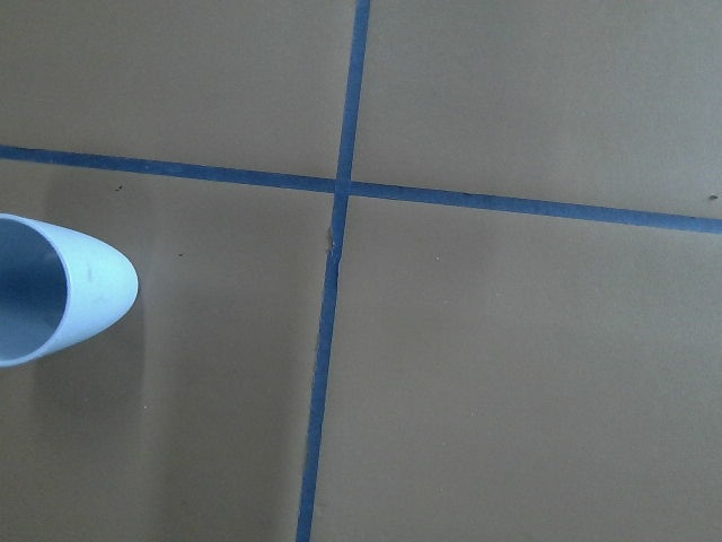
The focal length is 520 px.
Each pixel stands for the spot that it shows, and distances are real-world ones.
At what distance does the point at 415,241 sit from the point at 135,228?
20.1 centimetres

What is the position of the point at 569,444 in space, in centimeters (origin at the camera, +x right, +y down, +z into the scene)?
(14.6, 12.4, 36.9)

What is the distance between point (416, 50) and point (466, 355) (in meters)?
0.219

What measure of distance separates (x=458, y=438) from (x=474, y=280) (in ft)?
0.370

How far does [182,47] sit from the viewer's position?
374 millimetres

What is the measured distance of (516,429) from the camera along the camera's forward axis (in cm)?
37.0

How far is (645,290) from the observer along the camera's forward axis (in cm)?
36.8

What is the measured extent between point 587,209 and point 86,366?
0.375 m

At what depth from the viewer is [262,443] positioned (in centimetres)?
37.3

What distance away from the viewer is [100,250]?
1.063 feet

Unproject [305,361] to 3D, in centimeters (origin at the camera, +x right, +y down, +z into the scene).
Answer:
(-4.1, 6.6, 37.2)

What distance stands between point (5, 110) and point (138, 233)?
133mm

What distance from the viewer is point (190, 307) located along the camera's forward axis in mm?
374

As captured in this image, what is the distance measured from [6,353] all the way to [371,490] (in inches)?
9.72

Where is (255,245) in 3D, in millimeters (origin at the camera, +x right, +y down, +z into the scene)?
(-76, -17, 373)

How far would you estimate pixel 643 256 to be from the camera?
36.8cm

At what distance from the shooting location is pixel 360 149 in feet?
1.220

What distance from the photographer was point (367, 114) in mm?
372
